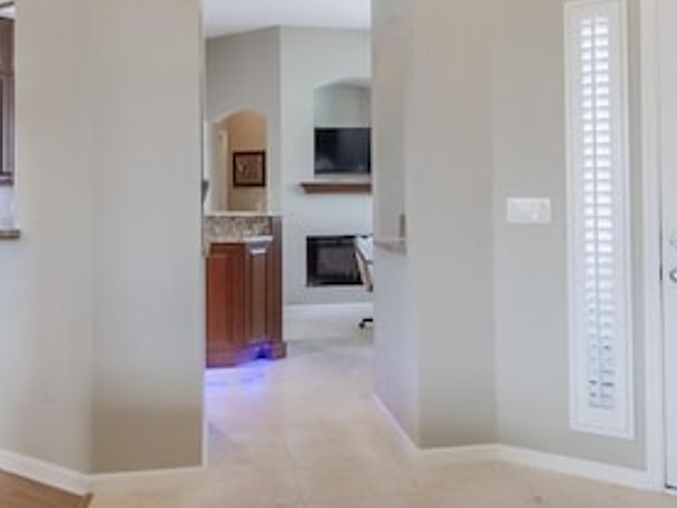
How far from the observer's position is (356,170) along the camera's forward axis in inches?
329

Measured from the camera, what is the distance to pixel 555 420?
331 centimetres

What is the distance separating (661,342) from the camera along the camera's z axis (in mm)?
3005

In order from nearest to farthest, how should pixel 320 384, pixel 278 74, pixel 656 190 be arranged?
pixel 656 190 < pixel 320 384 < pixel 278 74

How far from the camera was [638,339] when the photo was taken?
10.1 feet

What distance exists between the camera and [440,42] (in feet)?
10.9

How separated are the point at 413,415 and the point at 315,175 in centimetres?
499

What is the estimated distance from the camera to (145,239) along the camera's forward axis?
3232 mm

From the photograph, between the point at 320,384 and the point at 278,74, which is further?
the point at 278,74

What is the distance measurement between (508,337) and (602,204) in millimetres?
735

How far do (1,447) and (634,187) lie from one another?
296 cm

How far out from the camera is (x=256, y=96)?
8.24 metres

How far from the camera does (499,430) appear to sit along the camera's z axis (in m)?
3.49

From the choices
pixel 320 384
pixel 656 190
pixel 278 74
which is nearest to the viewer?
pixel 656 190

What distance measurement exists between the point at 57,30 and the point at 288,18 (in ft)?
15.4

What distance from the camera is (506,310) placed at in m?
3.42

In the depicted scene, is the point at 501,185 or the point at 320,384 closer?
the point at 501,185

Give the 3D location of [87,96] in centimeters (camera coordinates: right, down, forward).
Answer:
(-102, -65, 317)

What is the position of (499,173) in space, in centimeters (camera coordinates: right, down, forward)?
(73, -37, 337)

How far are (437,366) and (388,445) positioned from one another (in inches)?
20.8

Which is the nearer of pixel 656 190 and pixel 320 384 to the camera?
pixel 656 190

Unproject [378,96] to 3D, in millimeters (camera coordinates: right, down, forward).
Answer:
(223, -851, 4037)

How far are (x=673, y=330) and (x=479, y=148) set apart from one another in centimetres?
111
